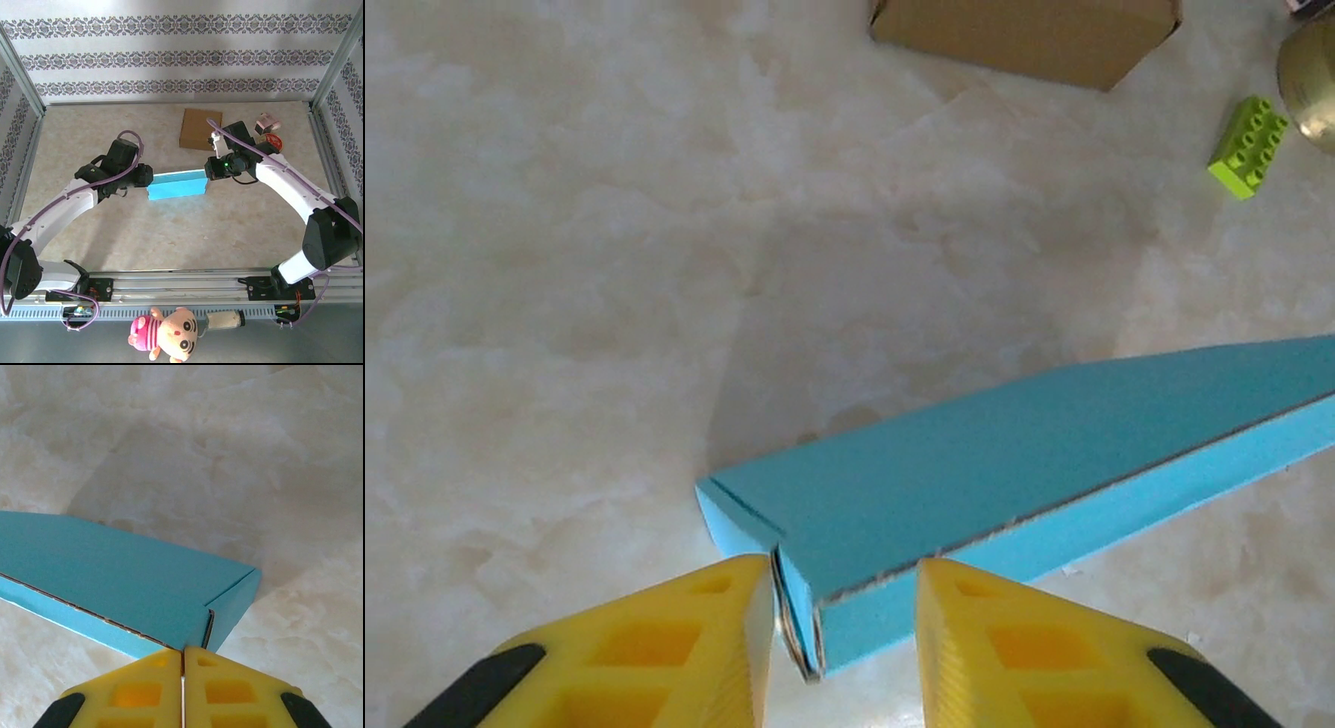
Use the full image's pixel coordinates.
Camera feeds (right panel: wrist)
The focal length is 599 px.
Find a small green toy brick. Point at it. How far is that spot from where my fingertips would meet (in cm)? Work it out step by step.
Where the fingertips would meet: pixel (845, 587), depth: about 9.4 cm
Small green toy brick: pixel (1247, 146), depth: about 35.6 cm
Forward = object depth - fingertip depth = 35.6 - 9.4 = 26.2 cm
Right of the fingertips: about 24.6 cm
Down from the fingertips: about -16.9 cm
Straight-line distance = sqrt(forward^2 + right^2 + down^2) = sqrt(26.2^2 + 24.6^2 + (-16.9)^2) = 39.7 cm
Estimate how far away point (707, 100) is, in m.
0.269
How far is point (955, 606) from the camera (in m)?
0.074
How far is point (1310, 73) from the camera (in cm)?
37.8
